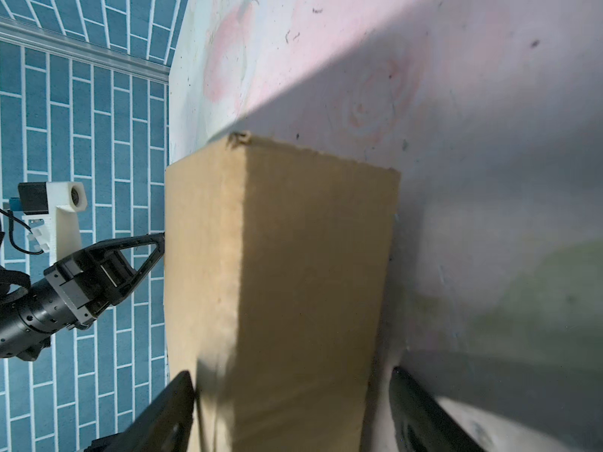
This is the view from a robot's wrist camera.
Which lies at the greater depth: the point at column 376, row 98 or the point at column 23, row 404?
point at column 23, row 404
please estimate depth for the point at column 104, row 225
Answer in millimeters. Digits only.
630
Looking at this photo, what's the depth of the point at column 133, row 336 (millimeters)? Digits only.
665
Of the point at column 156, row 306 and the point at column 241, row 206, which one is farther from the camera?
point at column 156, row 306
